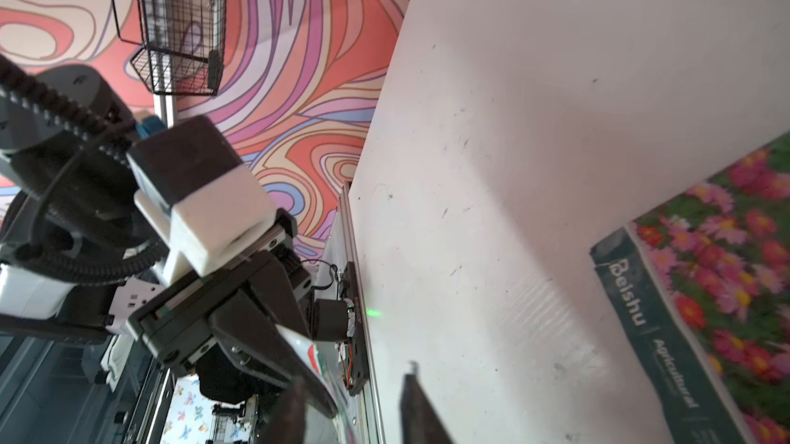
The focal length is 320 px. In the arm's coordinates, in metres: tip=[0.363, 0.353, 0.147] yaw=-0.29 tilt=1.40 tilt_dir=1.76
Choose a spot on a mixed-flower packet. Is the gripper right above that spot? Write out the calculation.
Mixed-flower packet: at (710, 273)
Where the gripper would land: (655, 411)
Offset right in the image ≈ 0.042 m
Offset up in the image ≈ 0.040 m
Image right, in the arm's axes = (cos(yaw), sin(yaw)) = (cos(-0.29), sin(-0.29)) = (0.958, -0.286)
Image up, in the arm's axes = (-sin(yaw), cos(yaw)) = (0.286, 0.958)
Move = offset right × image right + offset up × image up = 0.042 × (0.958, -0.286) + 0.040 × (0.286, 0.958) = (0.052, 0.026) m
Target = tip + move = (0.363, 0.353) + (0.052, 0.026) = (0.415, 0.379) m
Length of the move = √(0.052² + 0.026²) = 0.058 m
Lined up (within 0.02 m)? 0.058 ≥ 0.02, so no
